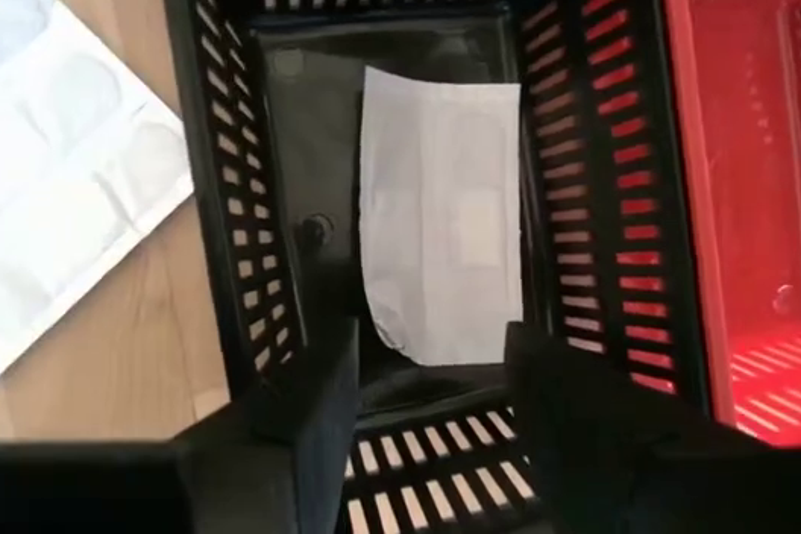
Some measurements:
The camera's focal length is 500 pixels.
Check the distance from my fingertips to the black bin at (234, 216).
Roughly 52 mm

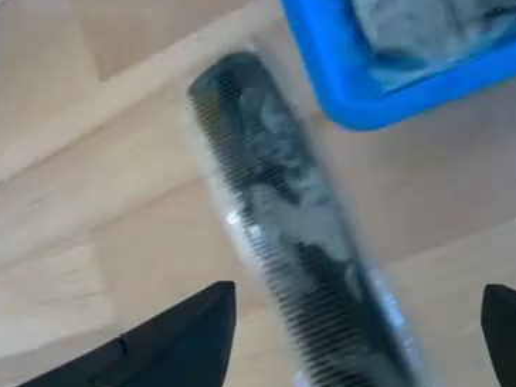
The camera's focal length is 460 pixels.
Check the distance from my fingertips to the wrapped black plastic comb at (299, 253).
Roughly 39 mm

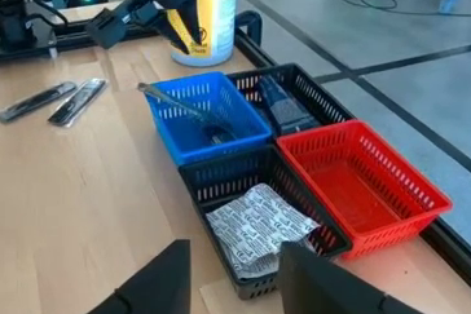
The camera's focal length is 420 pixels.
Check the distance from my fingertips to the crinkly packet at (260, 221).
Roughly 311 mm

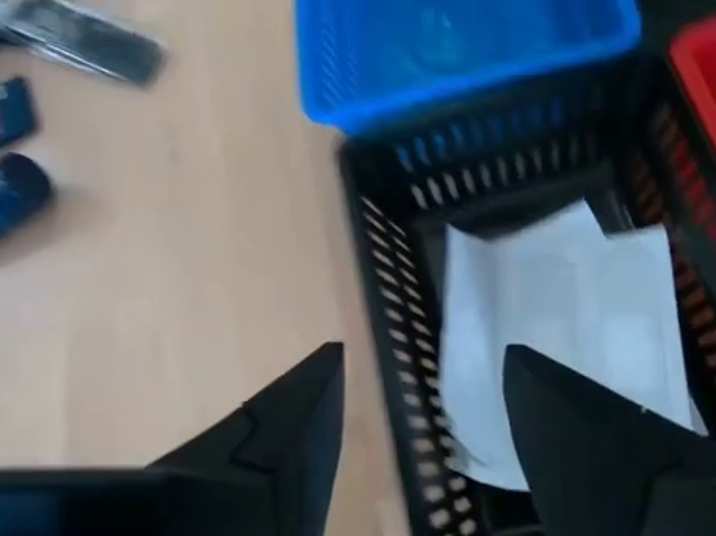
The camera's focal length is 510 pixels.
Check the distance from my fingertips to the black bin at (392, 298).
Roughly 66 mm

